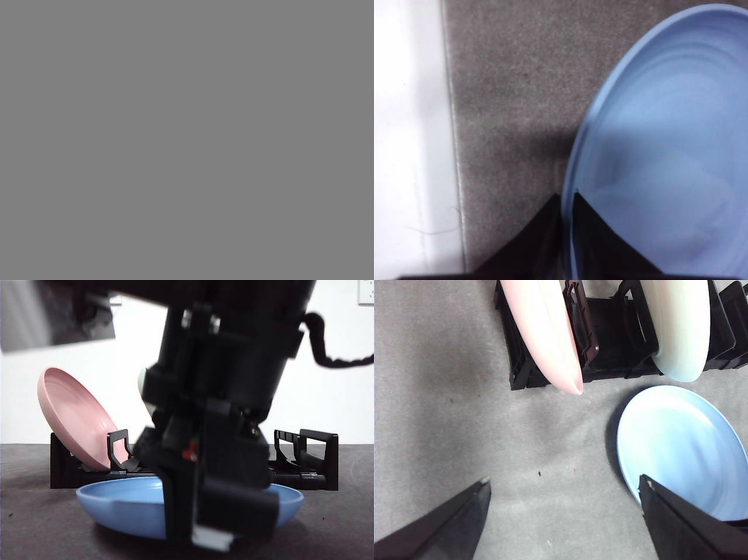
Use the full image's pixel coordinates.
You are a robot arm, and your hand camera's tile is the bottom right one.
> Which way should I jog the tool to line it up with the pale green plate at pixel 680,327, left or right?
Right.
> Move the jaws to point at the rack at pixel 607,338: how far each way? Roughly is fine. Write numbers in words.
Six centimetres to the right and five centimetres up.
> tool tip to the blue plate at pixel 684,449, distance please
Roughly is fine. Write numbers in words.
Thirty centimetres.
